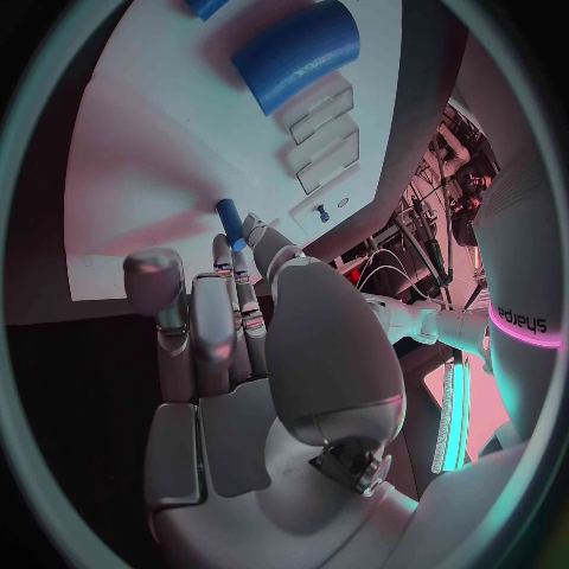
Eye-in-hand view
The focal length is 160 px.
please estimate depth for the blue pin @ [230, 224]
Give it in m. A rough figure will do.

About 0.13 metres

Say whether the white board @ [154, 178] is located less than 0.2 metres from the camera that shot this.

Yes

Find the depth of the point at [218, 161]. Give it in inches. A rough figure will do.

About 4 inches

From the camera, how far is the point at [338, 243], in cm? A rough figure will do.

About 50 centimetres

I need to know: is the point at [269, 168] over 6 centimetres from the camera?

Yes

